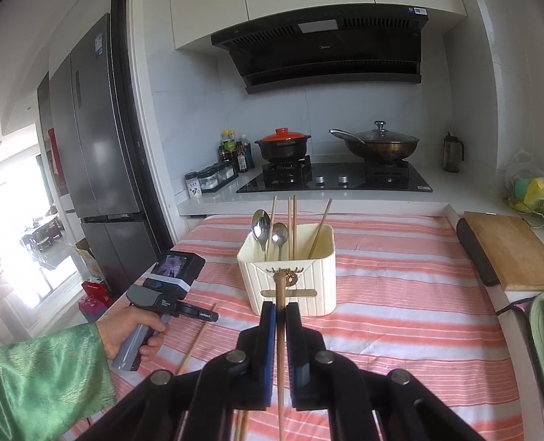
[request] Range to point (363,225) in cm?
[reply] 69.0 centimeters
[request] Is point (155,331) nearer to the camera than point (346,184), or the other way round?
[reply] point (155,331)
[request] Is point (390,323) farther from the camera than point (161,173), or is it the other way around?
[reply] point (161,173)
